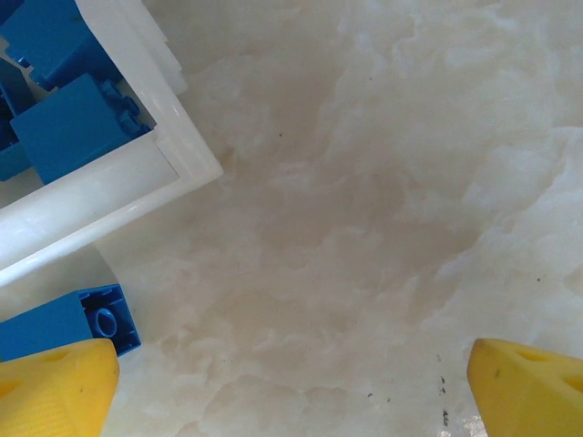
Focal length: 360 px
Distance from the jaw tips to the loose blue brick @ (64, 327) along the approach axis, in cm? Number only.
4.0
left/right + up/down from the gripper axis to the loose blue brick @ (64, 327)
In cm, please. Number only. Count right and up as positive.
(-9.0, -2.6)
